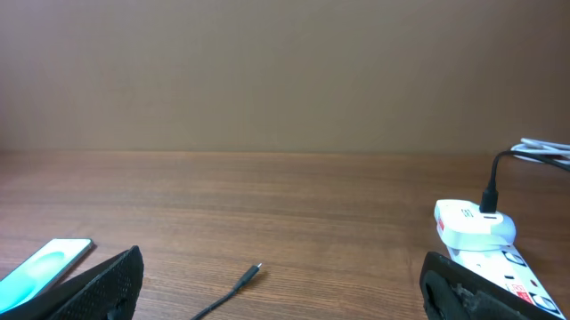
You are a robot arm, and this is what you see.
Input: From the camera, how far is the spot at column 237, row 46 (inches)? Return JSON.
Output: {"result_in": 22.5}
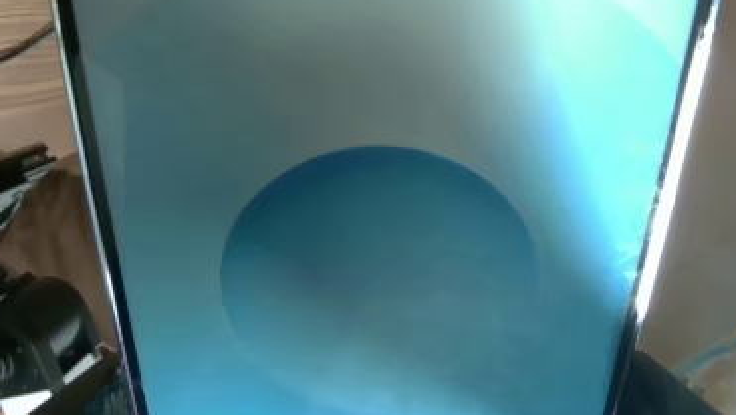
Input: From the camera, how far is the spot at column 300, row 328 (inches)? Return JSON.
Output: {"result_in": 3.4}
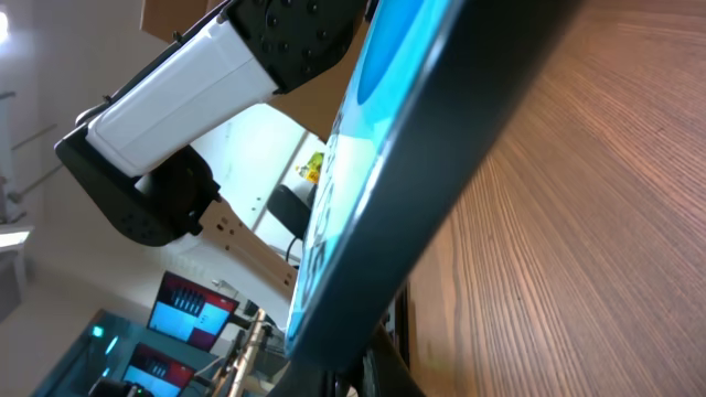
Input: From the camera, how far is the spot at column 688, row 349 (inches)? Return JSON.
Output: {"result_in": 8.9}
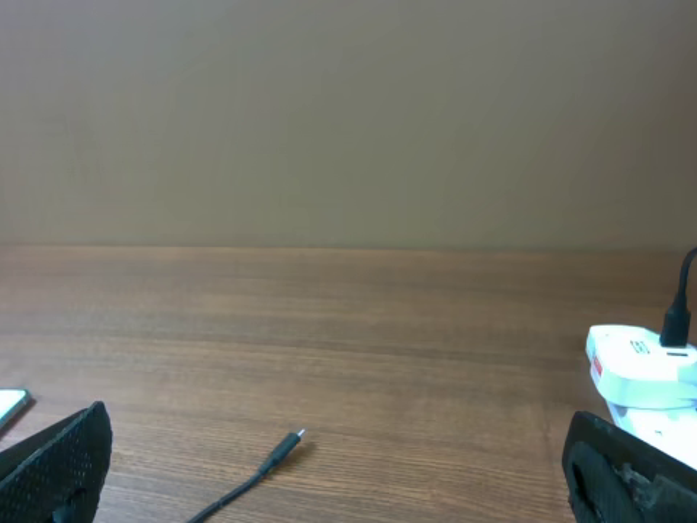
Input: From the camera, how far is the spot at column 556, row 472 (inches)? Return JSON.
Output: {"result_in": 11.9}
